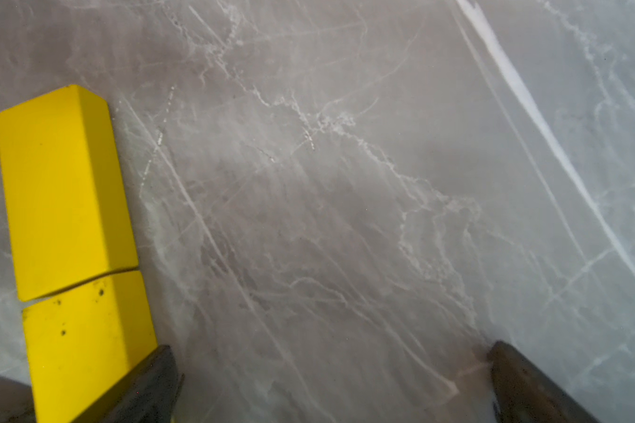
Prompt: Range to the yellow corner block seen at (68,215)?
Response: 4.0 in

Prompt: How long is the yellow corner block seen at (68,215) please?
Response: 2.4 in

